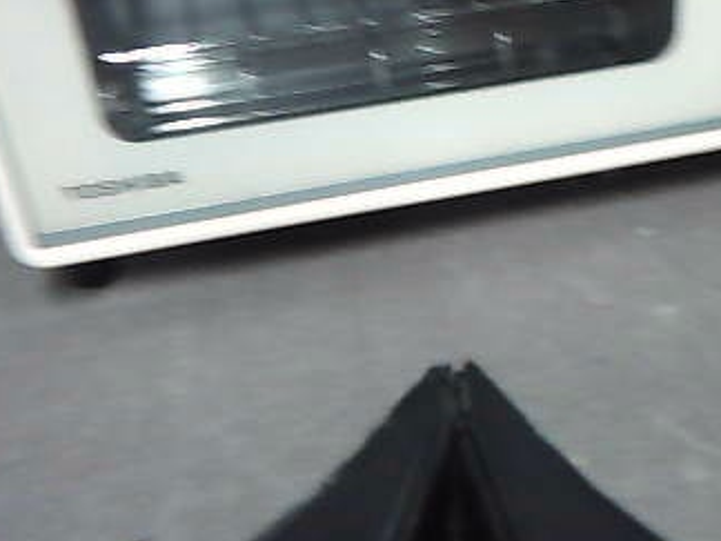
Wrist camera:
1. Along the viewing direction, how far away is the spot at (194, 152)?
Approx. 0.377 metres.
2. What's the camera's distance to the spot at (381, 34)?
Approx. 0.367 metres.
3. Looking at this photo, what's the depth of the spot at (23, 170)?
Approx. 0.369 metres.
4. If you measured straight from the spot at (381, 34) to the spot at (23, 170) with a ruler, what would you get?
Approx. 0.136 metres.
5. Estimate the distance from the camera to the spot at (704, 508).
Approx. 0.295 metres.
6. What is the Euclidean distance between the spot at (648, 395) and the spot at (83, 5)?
Approx. 0.229 metres.
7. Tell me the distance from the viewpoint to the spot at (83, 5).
Approx. 0.341 metres.
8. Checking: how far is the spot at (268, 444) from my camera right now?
Approx. 0.338 metres.
